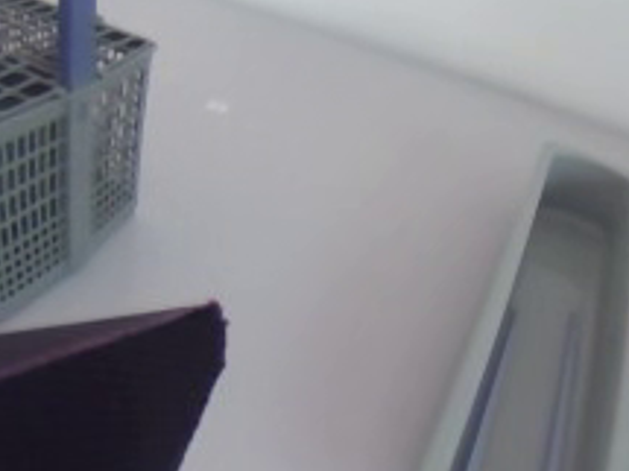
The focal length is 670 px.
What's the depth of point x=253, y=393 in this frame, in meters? About 0.337 meters.
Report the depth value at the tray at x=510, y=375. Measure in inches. About 14.8 inches.
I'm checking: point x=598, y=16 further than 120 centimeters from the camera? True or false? False.
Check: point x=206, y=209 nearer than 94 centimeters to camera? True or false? True.
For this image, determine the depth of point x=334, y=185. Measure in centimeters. About 51.2 centimeters.
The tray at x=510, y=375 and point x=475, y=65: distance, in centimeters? About 48.8 centimeters.
